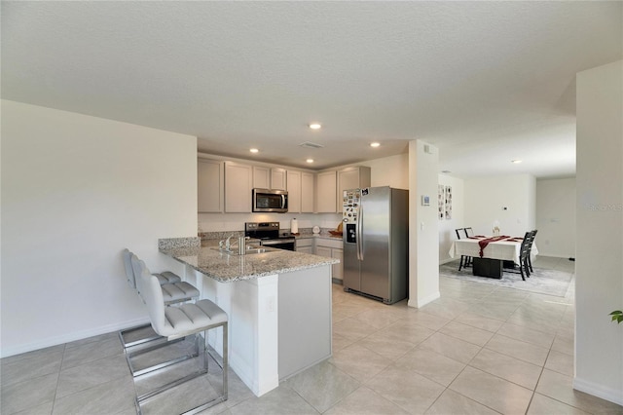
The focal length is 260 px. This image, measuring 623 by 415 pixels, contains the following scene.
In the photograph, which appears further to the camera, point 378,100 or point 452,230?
point 452,230

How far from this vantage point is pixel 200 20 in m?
1.45

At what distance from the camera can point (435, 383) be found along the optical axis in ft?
6.96

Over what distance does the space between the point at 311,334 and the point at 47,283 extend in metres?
2.76

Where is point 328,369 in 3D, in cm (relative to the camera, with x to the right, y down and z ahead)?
(15, 144, 231)

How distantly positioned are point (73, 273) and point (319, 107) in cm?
316

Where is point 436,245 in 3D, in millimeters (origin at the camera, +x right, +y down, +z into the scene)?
(2051, 630, 4266)

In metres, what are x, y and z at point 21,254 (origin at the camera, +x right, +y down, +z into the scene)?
(-2.84, 0.46, 2.55)

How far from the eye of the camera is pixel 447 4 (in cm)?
134

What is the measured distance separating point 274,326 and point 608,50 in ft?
10.0

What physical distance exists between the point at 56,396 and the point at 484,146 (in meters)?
5.75

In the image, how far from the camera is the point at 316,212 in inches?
236

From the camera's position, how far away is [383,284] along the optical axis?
4039mm

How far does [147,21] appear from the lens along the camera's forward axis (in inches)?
57.6

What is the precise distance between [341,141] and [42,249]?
3.67 metres

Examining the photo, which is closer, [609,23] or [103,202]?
[609,23]

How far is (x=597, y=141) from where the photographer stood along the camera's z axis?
1931 millimetres

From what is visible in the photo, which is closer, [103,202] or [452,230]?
[103,202]

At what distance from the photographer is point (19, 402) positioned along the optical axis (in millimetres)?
1914

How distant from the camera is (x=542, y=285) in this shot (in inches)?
193

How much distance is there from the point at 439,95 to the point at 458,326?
2684 millimetres

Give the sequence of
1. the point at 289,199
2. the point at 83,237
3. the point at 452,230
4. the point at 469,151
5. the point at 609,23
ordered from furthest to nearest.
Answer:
1. the point at 452,230
2. the point at 289,199
3. the point at 469,151
4. the point at 83,237
5. the point at 609,23

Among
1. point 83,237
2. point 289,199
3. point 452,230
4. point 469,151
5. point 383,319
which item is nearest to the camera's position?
point 83,237
